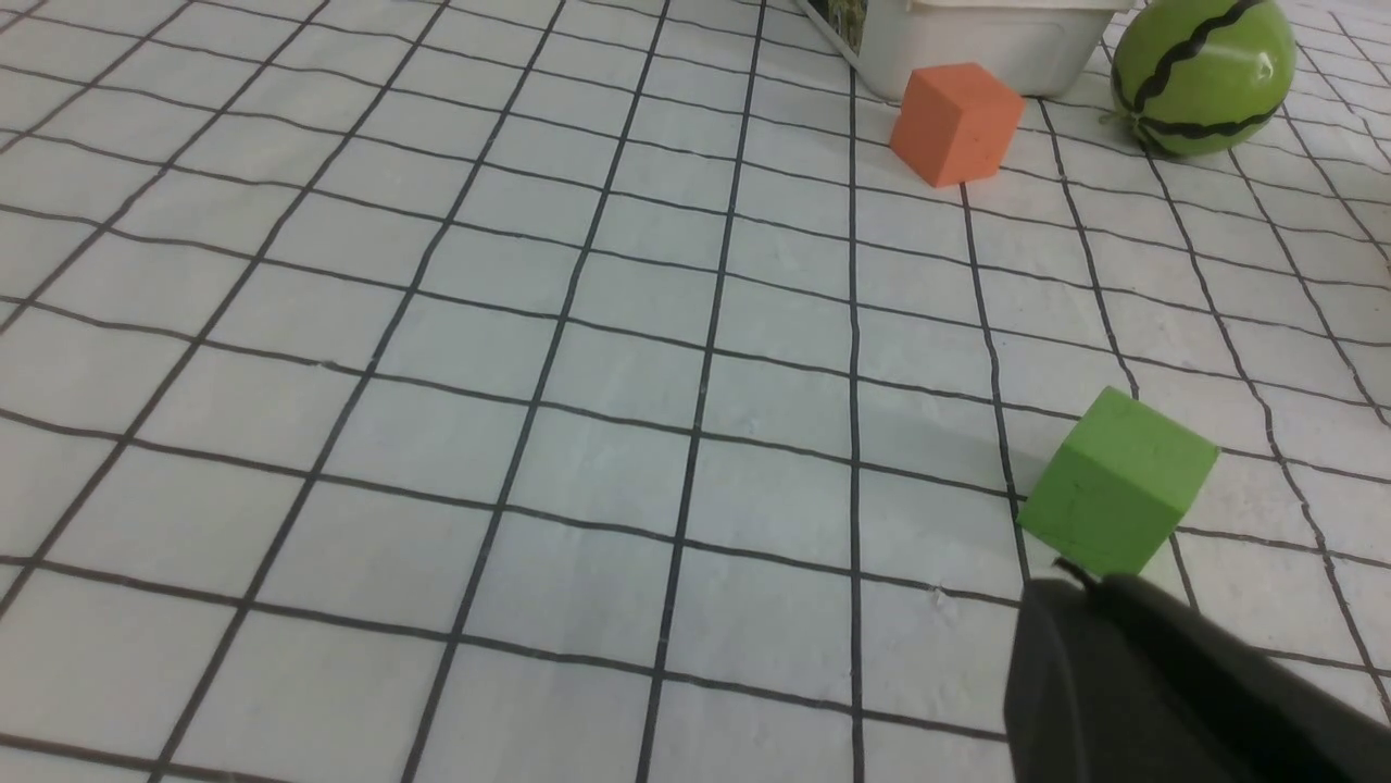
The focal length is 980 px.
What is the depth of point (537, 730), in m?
0.21
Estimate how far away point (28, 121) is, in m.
0.33
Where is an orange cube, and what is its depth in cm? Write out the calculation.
Position in the image: (959, 117)
Endpoints: (929, 182), (979, 65)
Size in the image = sqrt((979 - 929)^2 + (182 - 65)^2) = 127 px
Real size ≈ 5.1 cm
Distance = focal length * real size / size in the image = 980 * 5.1 / 127 = 39.4 cm
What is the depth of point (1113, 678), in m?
0.09
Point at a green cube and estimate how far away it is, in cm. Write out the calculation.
Position in the image: (1113, 496)
Endpoints: (1073, 561), (1161, 415)
Size in the image = sqrt((1161 - 1073)^2 + (561 - 415)^2) = 170 px
Real size ≈ 4.7 cm
Distance = focal length * real size / size in the image = 980 * 4.7 / 170 = 27.1 cm
